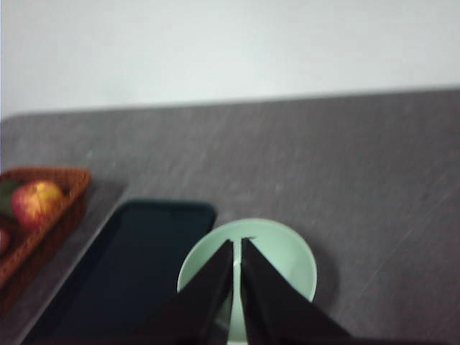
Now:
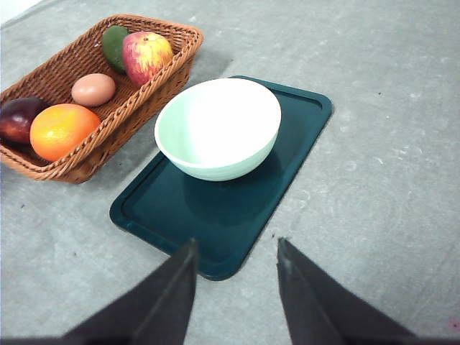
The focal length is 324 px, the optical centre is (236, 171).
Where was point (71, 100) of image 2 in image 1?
out of view
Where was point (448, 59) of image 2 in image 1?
[300, 151]
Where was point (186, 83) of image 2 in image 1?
[84, 215]
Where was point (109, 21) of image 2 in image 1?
[3, 178]
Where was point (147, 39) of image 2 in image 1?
[35, 189]
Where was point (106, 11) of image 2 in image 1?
[5, 162]
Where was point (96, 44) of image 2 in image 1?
out of view
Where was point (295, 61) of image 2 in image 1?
[181, 176]
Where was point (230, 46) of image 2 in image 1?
[124, 173]
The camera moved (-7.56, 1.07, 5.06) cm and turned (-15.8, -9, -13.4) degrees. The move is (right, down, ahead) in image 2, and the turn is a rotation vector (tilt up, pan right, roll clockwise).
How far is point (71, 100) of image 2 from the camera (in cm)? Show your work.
In image 1: out of view, so can't triangulate
Estimated depth ≈ 49.2 cm
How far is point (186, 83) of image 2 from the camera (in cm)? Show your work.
In image 1: (84, 215)
Lens distortion: small
Corrected for the turn = (84, 215) rotated by (15.8, 9, 13.4) degrees = (145, 97)
Disparity in x = 145 − 186 = -41 px
Pixels from centre = 145 − 236 = -91 px
Depth = (focal length × move right − pixels from centre × move ahead) ÷ disparity = (324 × (-7.56) − (-91) × 5.06) ÷ (-41) = (-2449.44 − (-460.46)) ÷ (-41) = -1988.98 ÷ (-41) = 48.5 cm
